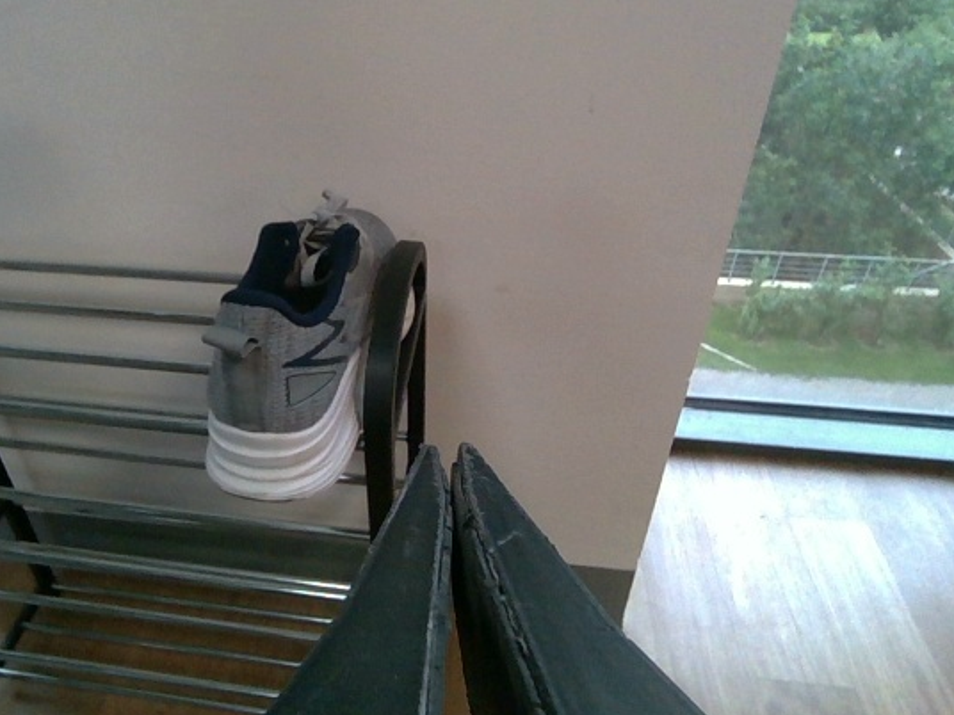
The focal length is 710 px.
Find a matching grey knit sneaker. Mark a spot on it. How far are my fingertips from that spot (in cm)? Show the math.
Where the fingertips would meet: at (447, 466), depth ≈ 10.0 cm
Matching grey knit sneaker: at (287, 335), depth ≈ 35.2 cm
Forward = object depth − fingertip depth = 35.2 − 10.0 = 25.2 cm
Right of the fingertips ≈ -6.0 cm
Down from the fingertips ≈ -0.9 cm
Straight-line distance = √(forward² + right² + down²) = √(25.2² + (-6.0)² + (-0.9)²) = 25.9 cm
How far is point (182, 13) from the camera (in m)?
0.514
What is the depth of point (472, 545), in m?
0.079
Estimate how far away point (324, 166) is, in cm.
56.2
